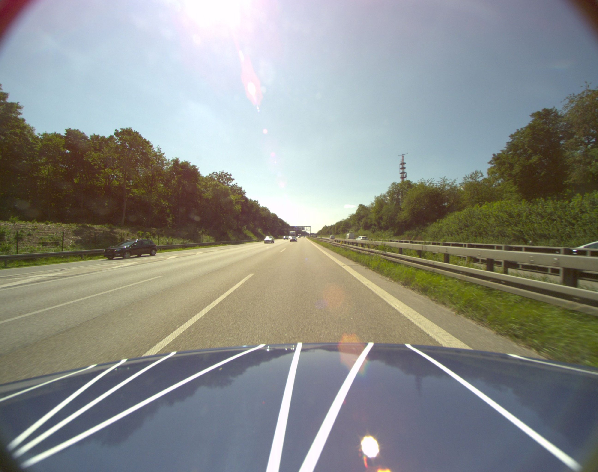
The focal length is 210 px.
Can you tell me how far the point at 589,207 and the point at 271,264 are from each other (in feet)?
102

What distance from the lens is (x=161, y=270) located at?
10.9m

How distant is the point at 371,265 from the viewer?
9545 millimetres

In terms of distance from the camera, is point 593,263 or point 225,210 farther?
point 225,210

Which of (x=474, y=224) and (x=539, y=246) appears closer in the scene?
(x=539, y=246)

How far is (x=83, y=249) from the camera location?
19554mm

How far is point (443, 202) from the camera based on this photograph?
4896cm

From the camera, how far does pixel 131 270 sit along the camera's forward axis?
11.5m

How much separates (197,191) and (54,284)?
4410 centimetres

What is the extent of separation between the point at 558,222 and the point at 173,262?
36422 mm

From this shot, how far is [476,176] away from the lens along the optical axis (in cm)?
4553

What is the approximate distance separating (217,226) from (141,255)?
40.0 meters

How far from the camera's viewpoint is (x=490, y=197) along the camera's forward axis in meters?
44.3

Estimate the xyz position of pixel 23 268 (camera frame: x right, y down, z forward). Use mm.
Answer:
(-17642, 1900, 13405)

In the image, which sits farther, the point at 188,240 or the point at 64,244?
the point at 188,240

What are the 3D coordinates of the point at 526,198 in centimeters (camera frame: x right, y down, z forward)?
(2964, -517, 2748)

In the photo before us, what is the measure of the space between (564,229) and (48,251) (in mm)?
47391

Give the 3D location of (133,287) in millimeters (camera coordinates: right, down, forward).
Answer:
(-5805, 1716, 7327)

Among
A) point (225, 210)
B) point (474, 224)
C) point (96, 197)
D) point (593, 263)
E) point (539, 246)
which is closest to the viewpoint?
point (593, 263)

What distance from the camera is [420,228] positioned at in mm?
52254

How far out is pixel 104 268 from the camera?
39.9 feet

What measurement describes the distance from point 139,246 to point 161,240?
42.8 feet

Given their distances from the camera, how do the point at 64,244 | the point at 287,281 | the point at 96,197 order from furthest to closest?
the point at 96,197
the point at 64,244
the point at 287,281
